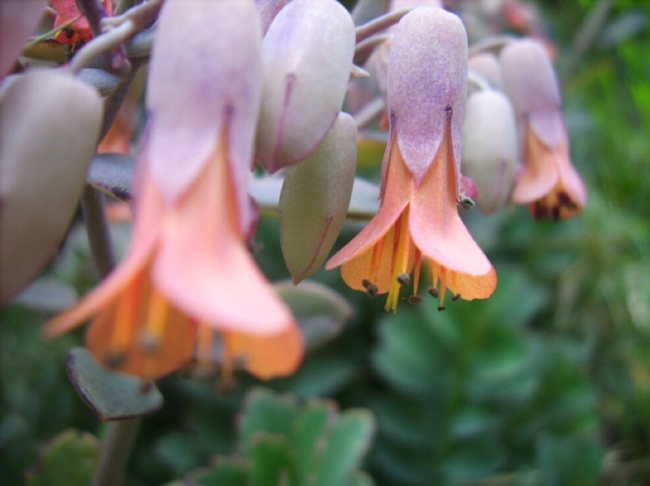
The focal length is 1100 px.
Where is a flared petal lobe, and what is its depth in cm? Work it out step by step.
Position in the image: (215, 260)
Endpoints: (190, 187), (245, 332)
Size in pixels = sqrt((245 - 190)**2 + (332 - 187)**2) = 155 px
Actual size ~ 1.2 cm
Depth = focal length * actual size / size in pixels = 1100 * 1.2 / 155 = 8.5 cm
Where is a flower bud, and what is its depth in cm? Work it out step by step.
Position in the image: (317, 200)
Endpoints: (294, 281), (346, 113)
Size in pixels = sqrt((346 - 294)**2 + (281 - 113)**2) = 176 px
Actual size ~ 1.6 cm
Depth = focal length * actual size / size in pixels = 1100 * 1.6 / 176 = 10.0 cm
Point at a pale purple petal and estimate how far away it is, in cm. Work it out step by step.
Position in the image: (427, 85)
Endpoints: (418, 183), (431, 8)
Size in pixels = sqrt((431 - 418)**2 + (183 - 8)**2) = 175 px
Actual size ~ 1.7 cm
Depth = focal length * actual size / size in pixels = 1100 * 1.7 / 175 = 10.7 cm
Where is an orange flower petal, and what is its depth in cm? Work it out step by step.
Position in the image: (122, 271)
Endpoints: (54, 337), (161, 200)
Size in pixels = sqrt((161 - 54)**2 + (337 - 200)**2) = 174 px
Actual size ~ 1.3 cm
Depth = focal length * actual size / size in pixels = 1100 * 1.3 / 174 = 8.2 cm
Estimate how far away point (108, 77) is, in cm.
10.3
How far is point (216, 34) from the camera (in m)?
0.090
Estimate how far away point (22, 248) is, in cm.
8.6
